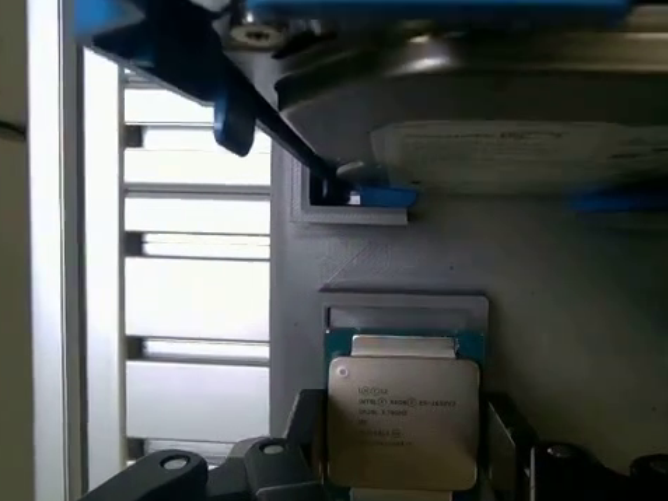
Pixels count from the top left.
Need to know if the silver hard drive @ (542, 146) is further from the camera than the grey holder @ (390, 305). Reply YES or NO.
NO
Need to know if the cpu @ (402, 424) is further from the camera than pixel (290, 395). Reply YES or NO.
NO
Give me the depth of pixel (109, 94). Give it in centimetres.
20.4 cm
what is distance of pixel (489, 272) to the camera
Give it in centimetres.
18.7 cm
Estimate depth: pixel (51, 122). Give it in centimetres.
20.4 cm
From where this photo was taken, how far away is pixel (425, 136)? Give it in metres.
0.080 m
